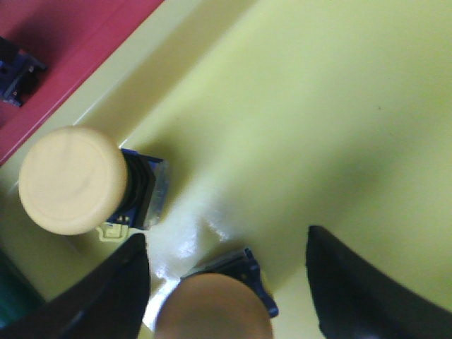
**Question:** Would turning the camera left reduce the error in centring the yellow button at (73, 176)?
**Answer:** yes

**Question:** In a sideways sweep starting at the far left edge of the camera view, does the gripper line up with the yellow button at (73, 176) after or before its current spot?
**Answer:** before

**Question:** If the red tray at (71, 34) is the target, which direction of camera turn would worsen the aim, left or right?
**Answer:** right

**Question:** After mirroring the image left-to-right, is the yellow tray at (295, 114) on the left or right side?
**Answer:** left

